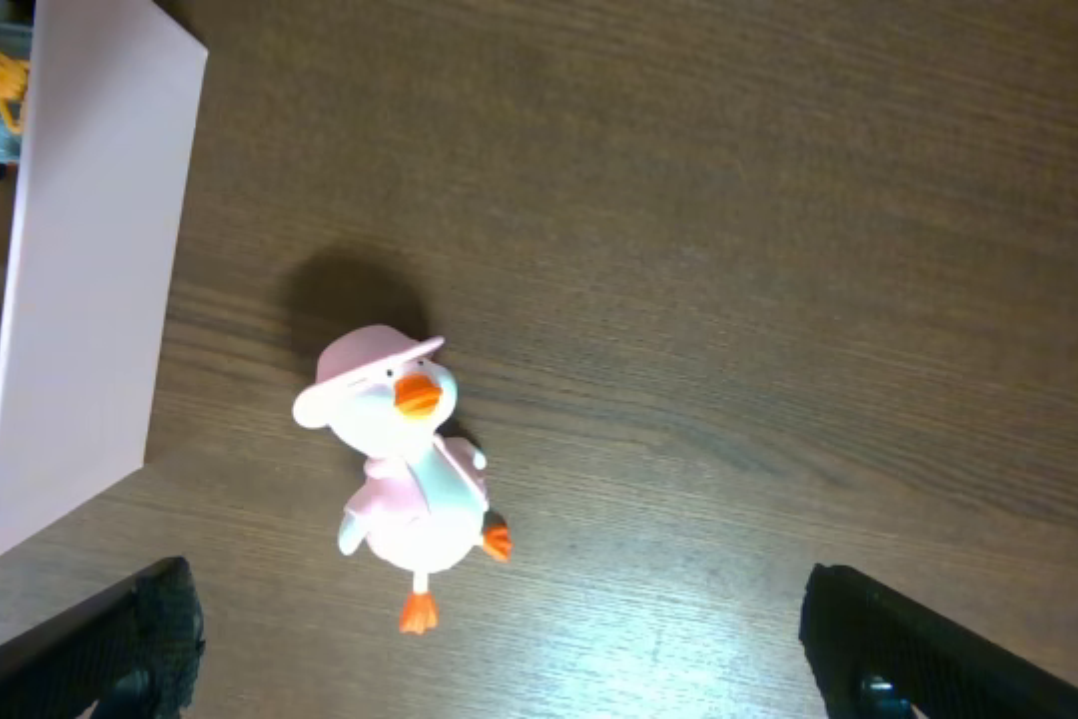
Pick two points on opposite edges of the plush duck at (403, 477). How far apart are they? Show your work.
Physical span ≈ 10.2 cm
Edge pixels: (354, 333), (435, 571)
Span in pixels = √((435 - 354)² + (571 - 333)²) = 251 px
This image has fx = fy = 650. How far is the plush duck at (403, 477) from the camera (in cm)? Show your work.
Distance = focal length · physical span / span in pixels = 650 · 10.2 / 251 = 26.4 cm
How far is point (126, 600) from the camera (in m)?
0.077
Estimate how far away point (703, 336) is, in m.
0.307
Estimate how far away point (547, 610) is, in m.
0.318
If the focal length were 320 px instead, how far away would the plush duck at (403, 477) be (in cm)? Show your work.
Distance = focal length · physical span / span in pixels = 320 · 10.2 / 251 = 13.0 cm
